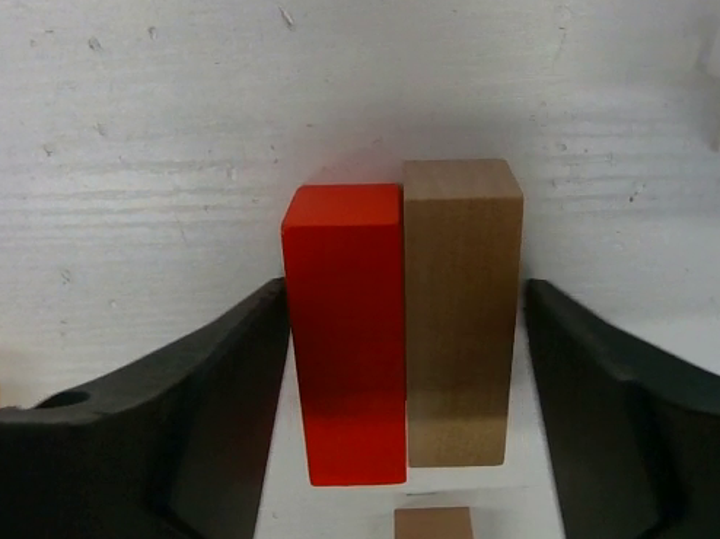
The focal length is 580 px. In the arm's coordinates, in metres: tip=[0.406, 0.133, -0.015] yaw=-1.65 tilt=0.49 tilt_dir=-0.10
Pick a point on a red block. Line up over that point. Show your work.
Red block: pixel (343, 238)
Where the gripper would land: (412, 280)
Error right in the picture: about -0.014 m
Error up in the picture: about 0.023 m
Picture right, in the arm's axes = (cos(yaw), sin(yaw)) = (cos(-1.65), sin(-1.65)) = (-0.079, -0.997)
Picture up, in the arm's axes = (-sin(yaw), cos(yaw)) = (0.997, -0.079)
Move = error right * picture right + error up * picture up = -0.014 * (-0.079, -0.997) + 0.023 * (0.997, -0.079) = (0.024, 0.012) m
Target = tip + move = (0.406, 0.133) + (0.024, 0.012) = (0.430, 0.145) m
Distance to move = sqrt(0.024^2 + 0.012^2) = 0.027 m
Lined up before moving (within 0.02 m)? 0.027 >= 0.02, so no
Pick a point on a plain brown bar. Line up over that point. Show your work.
Plain brown bar: pixel (462, 206)
Where the gripper would land: (412, 280)
Error right in the picture: about 0.011 m
Error up in the picture: about 0.030 m
Picture right, in the arm's axes = (cos(yaw), sin(yaw)) = (cos(-1.65), sin(-1.65)) = (-0.079, -0.997)
Picture up, in the arm's axes = (-sin(yaw), cos(yaw)) = (0.997, -0.079)
Move = error right * picture right + error up * picture up = 0.011 * (-0.079, -0.997) + 0.030 * (0.997, -0.079) = (0.029, -0.013) m
Target = tip + move = (0.406, 0.133) + (0.029, -0.013) = (0.435, 0.120) m
Distance to move = sqrt(0.029^2 + (-0.013)^2) = 0.032 m
Lined up before moving (within 0.02 m)? 0.032 >= 0.02, so no
